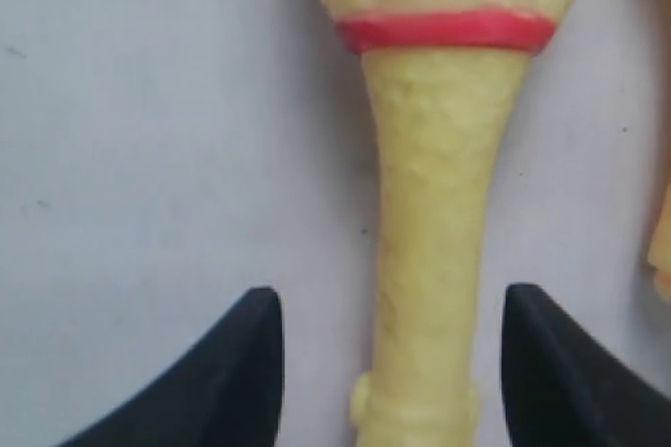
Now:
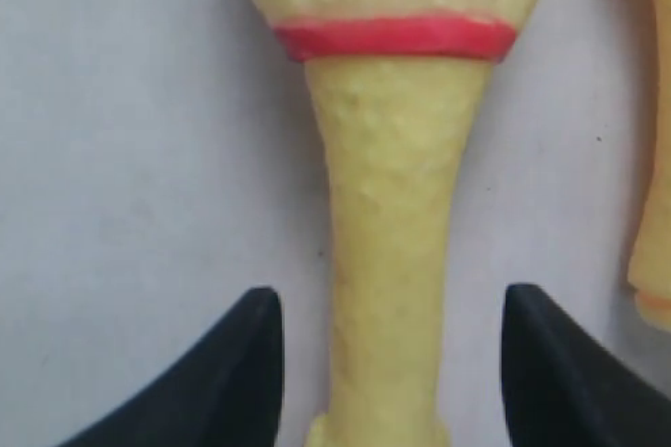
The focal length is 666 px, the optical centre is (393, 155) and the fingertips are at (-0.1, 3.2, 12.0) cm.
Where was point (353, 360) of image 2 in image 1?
[398, 320]
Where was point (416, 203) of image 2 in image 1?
[460, 180]
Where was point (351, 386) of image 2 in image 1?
[396, 343]
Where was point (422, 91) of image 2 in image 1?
[469, 78]
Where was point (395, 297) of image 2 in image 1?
[438, 264]
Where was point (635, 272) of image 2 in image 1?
[654, 253]
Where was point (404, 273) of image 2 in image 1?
[447, 242]
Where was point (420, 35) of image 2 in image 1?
[472, 28]
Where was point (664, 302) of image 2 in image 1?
out of view
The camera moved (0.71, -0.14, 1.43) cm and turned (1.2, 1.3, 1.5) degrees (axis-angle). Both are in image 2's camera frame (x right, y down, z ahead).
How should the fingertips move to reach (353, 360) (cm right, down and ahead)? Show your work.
Match in image 1: (398, 320)
Lens distortion: small
Without the rotation = (398, 320) rotated by (-1.2, -1.3, -1.5) degrees = (387, 335)
Disparity in x = 387 − 353 = 34 px
Pixels from centre = 387 − 393 = -6 px
Depth = (focal length × move right − pixels from centre × move ahead) / disparity = (666 × 0.71 − (-6) × 1.43) / 34 = (472.86 − (-8.58)) / 34 = 481.44 / 34 = 14.2 cm
Right of the camera = (x − centre x) × depth / focal length = (353 − 393) × 14.2 / 666 = -0.9 cm
Down from the camera = (y − centre y) × depth / focal length = (360 − 155) × 14.2 / 666 = 4.4 cm
From the fingertips = (right, down, depth) − fingertips = (-0.9, 4.4, 14.2) − (-0.1, 3.2, 12.0) = (-0.8, 1.2, 2.2) cm
Between the fingers? no
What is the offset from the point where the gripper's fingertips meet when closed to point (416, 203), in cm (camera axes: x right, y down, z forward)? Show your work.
Match in image 1: (460, 180)
Lens distortion: small
Without the rotation = (460, 180) rotated by (-1.2, -1.3, -1.5) degrees = (446, 192)
Disparity in x = 446 − 416 = 30 px
Pixels from centre = 446 − 393 = 53 px
Depth = (focal length × move right − pixels from centre × move ahead) / disparity = (666 × 0.71 − 53 × 1.43) / 30 = (472.86 − 75.79) / 30 = 397.07 / 30 = 13.2 cm
Right of the camera = (x − centre x) × depth / focal length = (416 − 393) × 13.2 / 666 = 0.5 cm
Down from the camera = (y − centre y) × depth / focal length = (203 − 155) × 13.2 / 666 = 1.0 cm
From the fingertips = (right, down, depth) − fingertips = (0.5, 1.0, 13.2) − (-0.1, 3.2, 12.0) = (0.6, -2.2, 1.2) cm
Between the fingers? no
